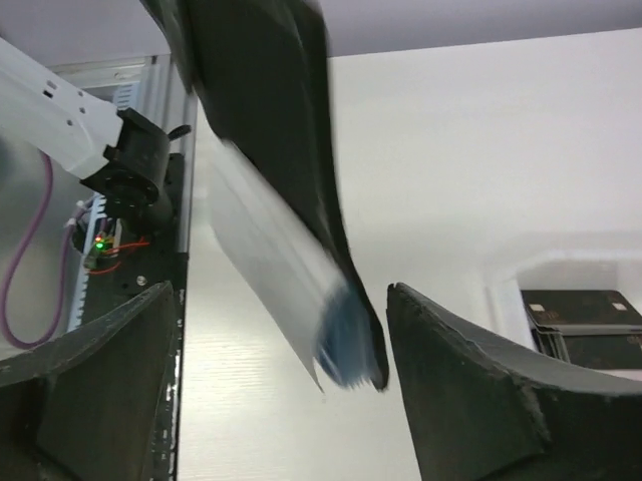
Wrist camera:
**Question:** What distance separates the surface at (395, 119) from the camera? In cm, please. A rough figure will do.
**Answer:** about 60 centimeters

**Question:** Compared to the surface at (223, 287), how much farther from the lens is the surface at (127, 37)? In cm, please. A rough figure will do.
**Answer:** about 16 centimeters

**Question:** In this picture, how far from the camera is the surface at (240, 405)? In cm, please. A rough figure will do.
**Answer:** about 42 centimeters

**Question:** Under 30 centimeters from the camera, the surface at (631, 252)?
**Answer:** no

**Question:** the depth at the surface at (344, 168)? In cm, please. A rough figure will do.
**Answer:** about 56 centimeters

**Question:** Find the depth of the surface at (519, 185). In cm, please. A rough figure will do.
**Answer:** about 55 centimeters

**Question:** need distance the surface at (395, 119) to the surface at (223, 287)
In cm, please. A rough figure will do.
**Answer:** about 32 centimeters

